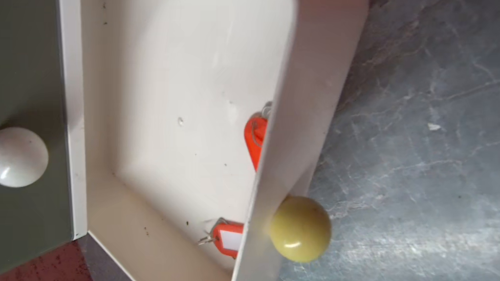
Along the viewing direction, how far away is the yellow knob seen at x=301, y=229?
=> 14.8 cm from the camera.
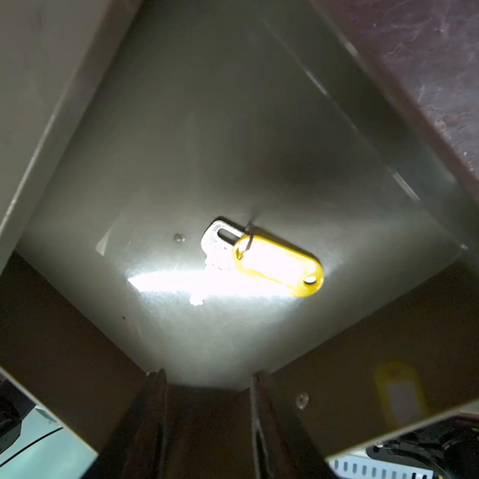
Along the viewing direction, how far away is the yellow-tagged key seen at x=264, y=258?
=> 14.1 cm from the camera.
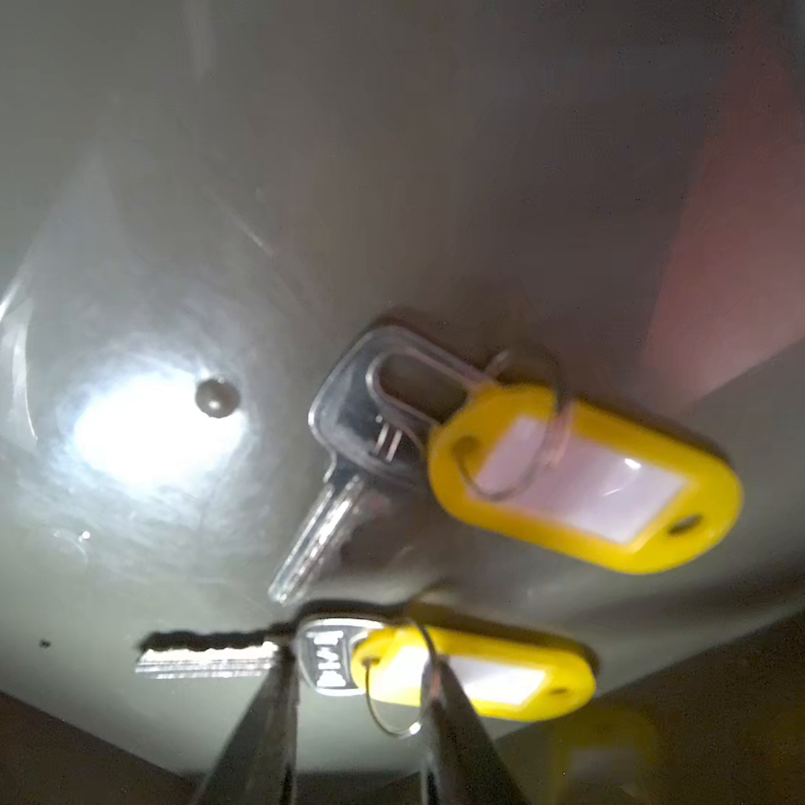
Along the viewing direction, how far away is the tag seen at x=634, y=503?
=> 7.1 cm from the camera.
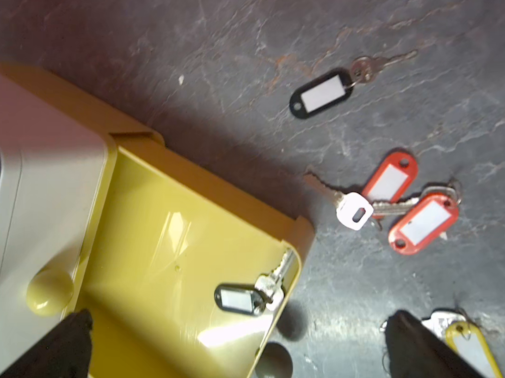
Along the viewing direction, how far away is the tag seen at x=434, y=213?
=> 20.6 cm from the camera.
